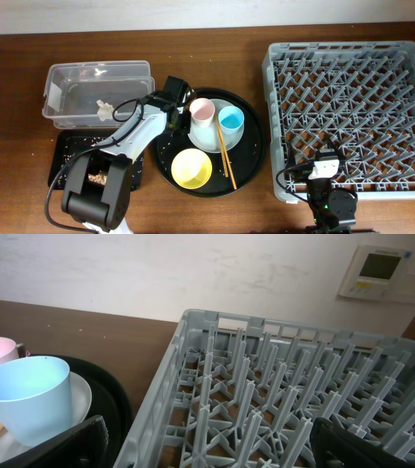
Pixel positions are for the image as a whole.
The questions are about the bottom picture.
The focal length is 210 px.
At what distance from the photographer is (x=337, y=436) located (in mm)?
77

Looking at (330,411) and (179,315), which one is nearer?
(330,411)

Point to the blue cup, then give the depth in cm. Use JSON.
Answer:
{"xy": [32, 397], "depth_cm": 20.4}

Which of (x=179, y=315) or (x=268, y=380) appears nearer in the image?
(x=268, y=380)

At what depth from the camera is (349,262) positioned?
0.521 m

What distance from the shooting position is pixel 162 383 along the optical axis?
233 mm

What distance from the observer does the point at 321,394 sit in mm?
378

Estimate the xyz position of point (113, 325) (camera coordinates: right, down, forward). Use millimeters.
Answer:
(-243, -65, 555)

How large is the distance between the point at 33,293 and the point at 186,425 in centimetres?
61.8

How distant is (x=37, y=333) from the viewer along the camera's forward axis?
0.481 metres

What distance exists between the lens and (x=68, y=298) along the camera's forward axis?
60.2 centimetres

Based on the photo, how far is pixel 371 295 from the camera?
0.549m

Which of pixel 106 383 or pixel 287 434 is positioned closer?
pixel 287 434

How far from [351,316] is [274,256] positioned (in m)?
0.283

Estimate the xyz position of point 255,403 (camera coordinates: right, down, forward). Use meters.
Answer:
(0.082, 0.088, 0.351)

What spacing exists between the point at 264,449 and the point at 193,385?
0.157 metres

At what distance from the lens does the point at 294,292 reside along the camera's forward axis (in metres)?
0.567

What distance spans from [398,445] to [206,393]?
268mm
